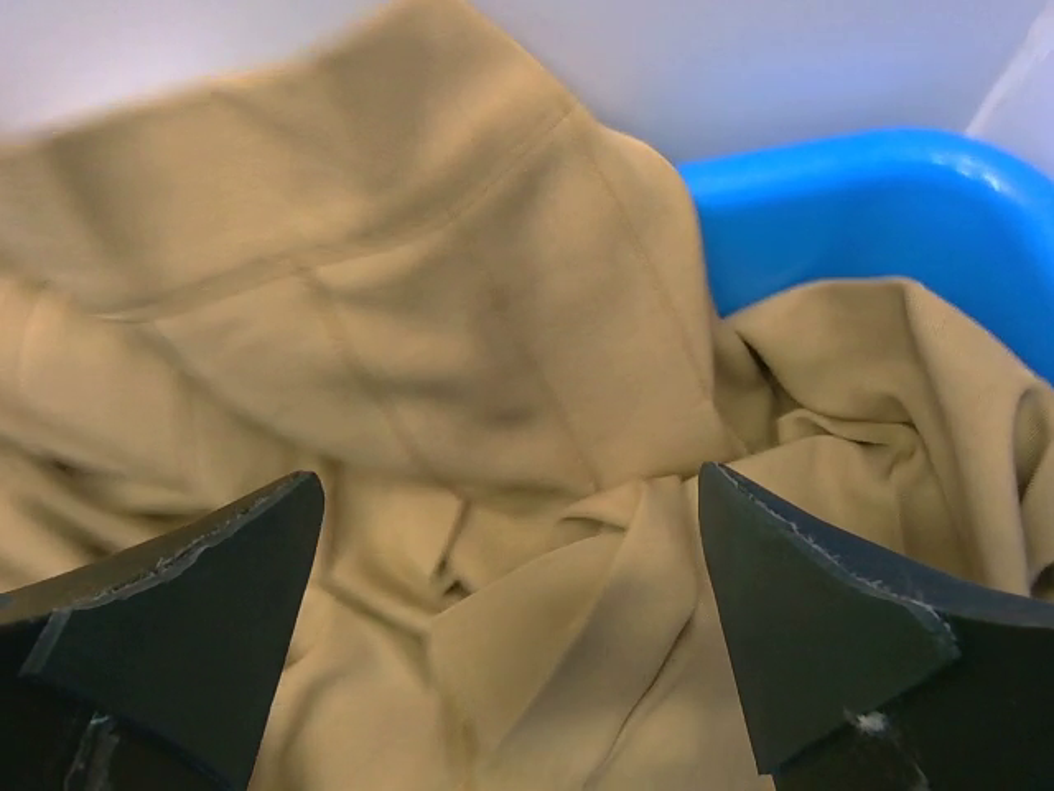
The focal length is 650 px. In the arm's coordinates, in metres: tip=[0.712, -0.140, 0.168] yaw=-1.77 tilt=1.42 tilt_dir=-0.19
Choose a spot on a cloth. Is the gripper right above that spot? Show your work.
Cloth: at (371, 262)
Going straight down, the gripper lands at: (529, 569)
Error right in the image ≈ -0.034 m
Error up in the image ≈ 0.055 m
Image right, in the arm's axes = (cos(yaw), sin(yaw)) = (cos(-1.77), sin(-1.77)) = (-0.198, -0.980)
Image up, in the arm's axes = (-sin(yaw), cos(yaw)) = (0.980, -0.198)
Move = error right · image right + error up · image up = -0.034 · (-0.198, -0.980) + 0.055 · (0.980, -0.198) = (0.061, 0.022) m
Goal = tip + move = (0.712, -0.140) + (0.061, 0.022) = (0.773, -0.118) m
Length of the move = √(0.061² + 0.022²) = 0.065 m
Lined up (within 0.02 m)? 0.065 ≥ 0.02, so no
